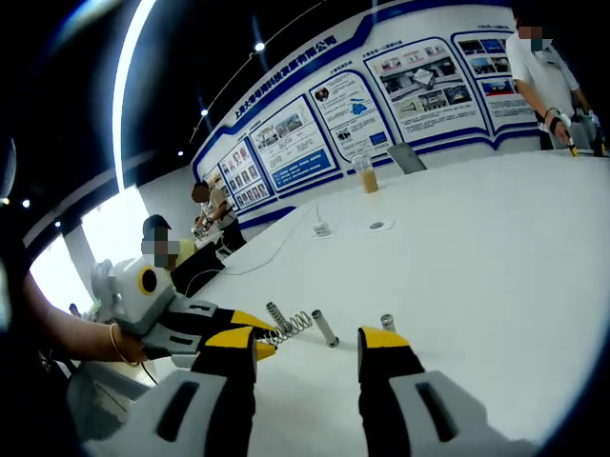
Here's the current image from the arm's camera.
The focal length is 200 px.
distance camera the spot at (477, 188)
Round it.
0.42 metres
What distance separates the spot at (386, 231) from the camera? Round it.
0.45 metres
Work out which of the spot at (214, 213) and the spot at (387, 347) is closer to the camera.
The spot at (387, 347)
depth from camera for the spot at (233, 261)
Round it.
0.79 metres
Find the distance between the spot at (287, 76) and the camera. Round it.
1.95 metres
